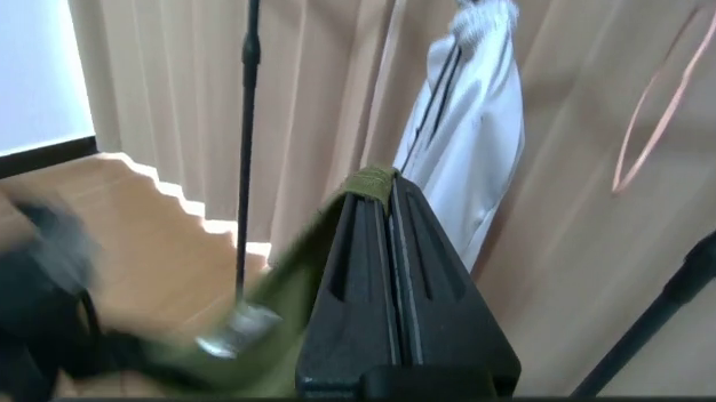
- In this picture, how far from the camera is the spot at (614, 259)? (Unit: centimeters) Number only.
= 74.2
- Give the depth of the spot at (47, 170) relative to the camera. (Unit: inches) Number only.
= 57.1
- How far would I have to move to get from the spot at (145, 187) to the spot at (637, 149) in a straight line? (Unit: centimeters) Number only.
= 155.9
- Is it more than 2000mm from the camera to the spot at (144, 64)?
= No.
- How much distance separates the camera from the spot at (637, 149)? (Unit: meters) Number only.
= 0.644
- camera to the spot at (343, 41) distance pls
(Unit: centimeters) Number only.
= 78.6
